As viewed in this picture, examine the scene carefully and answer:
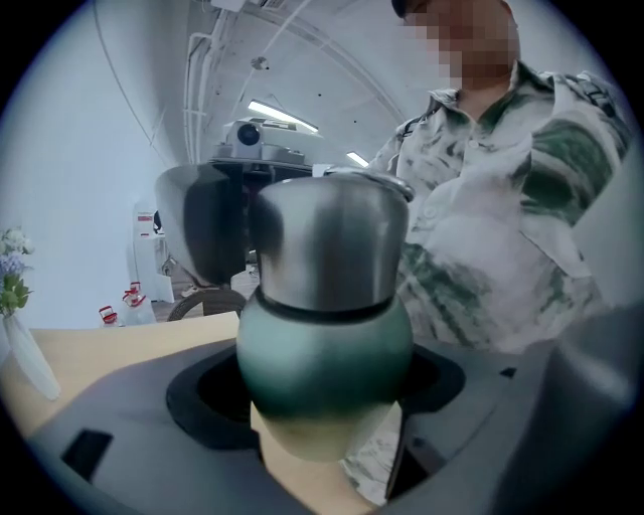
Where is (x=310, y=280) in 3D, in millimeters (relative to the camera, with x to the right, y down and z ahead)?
(-5, 8, 63)

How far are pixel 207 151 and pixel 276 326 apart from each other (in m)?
5.864

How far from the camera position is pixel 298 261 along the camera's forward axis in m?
0.063

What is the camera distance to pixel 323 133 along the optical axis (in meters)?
3.508

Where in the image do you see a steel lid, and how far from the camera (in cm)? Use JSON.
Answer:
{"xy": [327, 240], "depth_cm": 5.9}

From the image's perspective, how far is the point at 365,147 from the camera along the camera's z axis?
3871 mm

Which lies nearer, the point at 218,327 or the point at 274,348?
the point at 274,348

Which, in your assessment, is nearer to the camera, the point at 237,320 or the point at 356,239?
the point at 356,239

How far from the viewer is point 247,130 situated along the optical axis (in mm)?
91

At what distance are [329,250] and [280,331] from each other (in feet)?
0.138

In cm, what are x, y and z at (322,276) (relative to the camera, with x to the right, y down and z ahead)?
(0.0, 0.6, 6.2)

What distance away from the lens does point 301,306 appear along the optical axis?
0.215 feet

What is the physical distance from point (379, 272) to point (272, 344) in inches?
2.37

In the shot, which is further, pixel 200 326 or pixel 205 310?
pixel 205 310

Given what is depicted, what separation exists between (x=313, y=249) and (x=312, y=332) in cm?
3.5

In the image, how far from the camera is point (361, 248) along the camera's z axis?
0.062m

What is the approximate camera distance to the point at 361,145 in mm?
3811

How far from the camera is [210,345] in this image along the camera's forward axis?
0.078 metres
